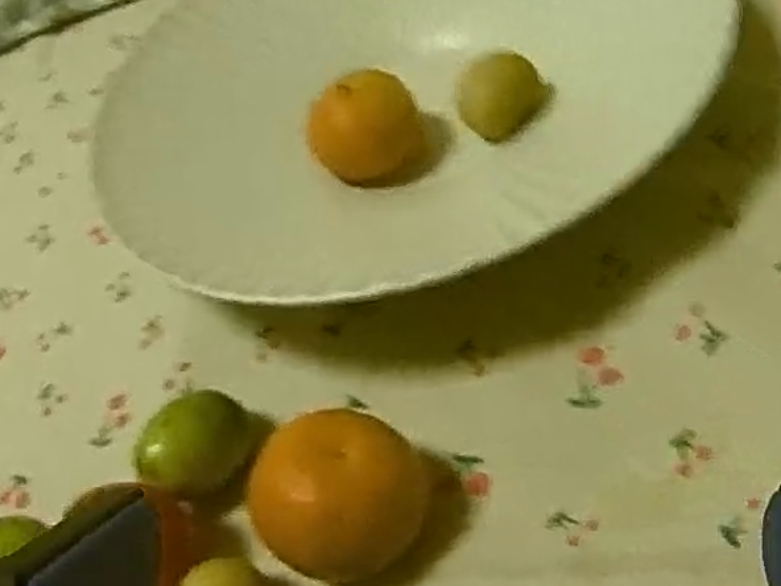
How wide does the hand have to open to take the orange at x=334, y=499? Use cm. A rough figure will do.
4
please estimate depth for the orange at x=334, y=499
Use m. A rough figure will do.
0.21
